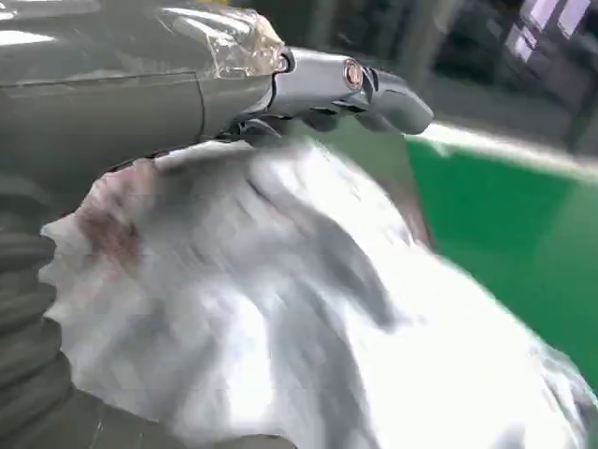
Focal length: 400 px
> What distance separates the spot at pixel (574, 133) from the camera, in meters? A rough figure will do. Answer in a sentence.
I'd estimate 2.6m.
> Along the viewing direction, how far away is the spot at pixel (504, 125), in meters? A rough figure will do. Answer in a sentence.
The camera is 2.7m from the spot at pixel (504, 125).
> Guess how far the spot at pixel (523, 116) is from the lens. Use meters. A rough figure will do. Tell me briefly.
2.7m.
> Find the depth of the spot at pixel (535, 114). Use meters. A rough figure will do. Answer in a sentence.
The depth is 2.6m.
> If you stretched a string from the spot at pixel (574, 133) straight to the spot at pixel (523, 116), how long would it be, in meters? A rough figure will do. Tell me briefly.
Around 0.4m, point to point.
